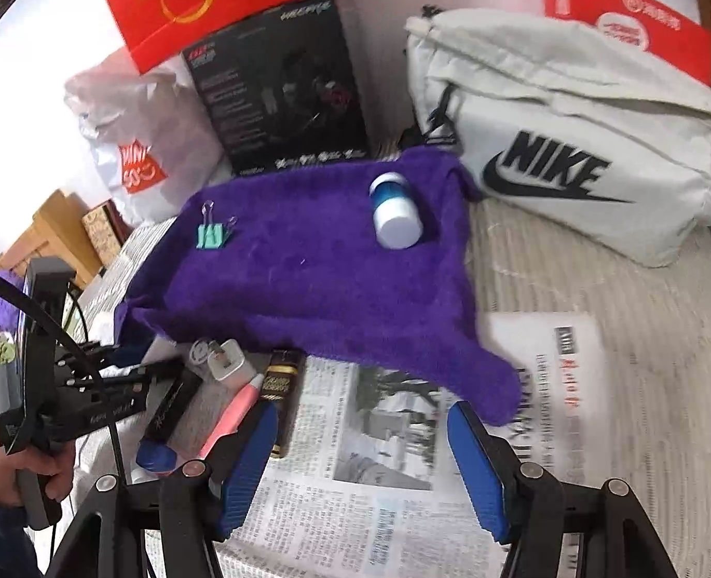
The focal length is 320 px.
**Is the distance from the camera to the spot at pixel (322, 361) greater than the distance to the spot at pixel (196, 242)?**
nope

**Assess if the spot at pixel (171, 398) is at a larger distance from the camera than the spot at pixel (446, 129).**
nope

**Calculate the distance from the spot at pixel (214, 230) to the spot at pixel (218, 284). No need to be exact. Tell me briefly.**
8 cm

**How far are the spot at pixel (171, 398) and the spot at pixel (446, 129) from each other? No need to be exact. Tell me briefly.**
Somewhere around 34 cm.

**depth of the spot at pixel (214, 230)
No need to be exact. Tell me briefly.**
Maybe 34 cm.

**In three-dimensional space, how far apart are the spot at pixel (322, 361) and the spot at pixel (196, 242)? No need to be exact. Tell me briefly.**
Around 25 cm, point to point.

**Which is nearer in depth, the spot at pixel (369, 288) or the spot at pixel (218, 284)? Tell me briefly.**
The spot at pixel (369, 288) is in front.

